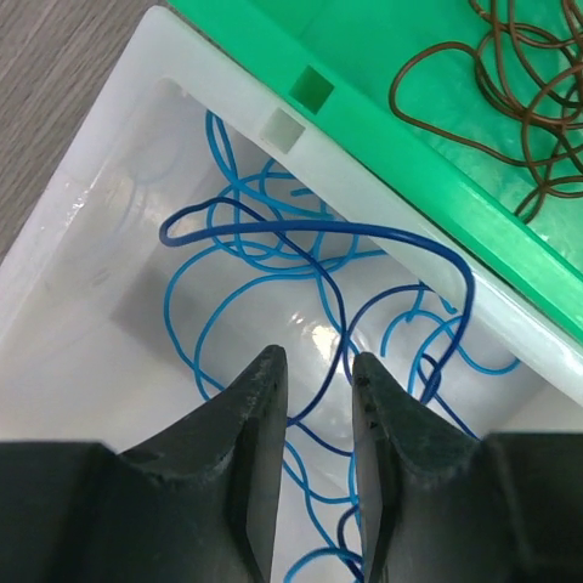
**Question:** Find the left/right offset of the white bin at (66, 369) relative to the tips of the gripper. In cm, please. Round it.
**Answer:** Should be 8 centimeters to the left.

